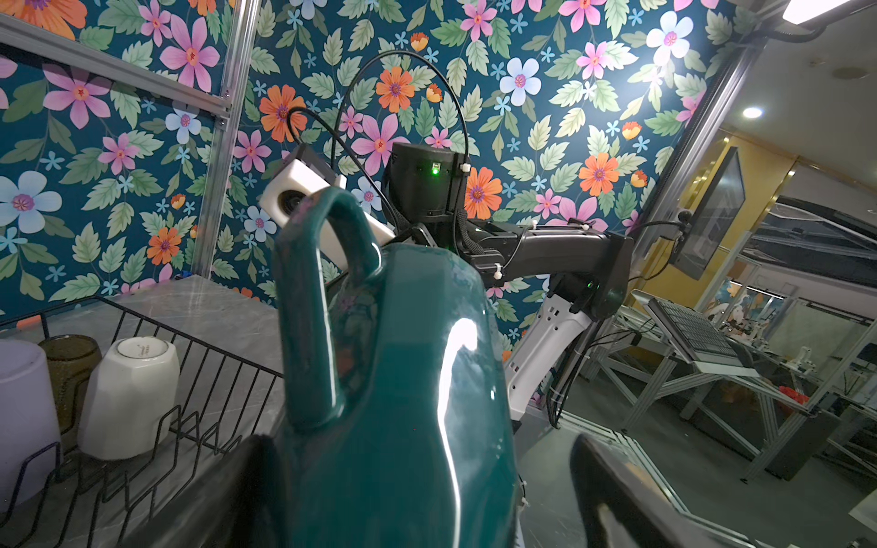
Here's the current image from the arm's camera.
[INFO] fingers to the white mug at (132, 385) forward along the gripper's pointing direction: 19.1 centimeters
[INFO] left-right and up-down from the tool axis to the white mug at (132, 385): left: 31.0 centimeters, down: 15.9 centimeters
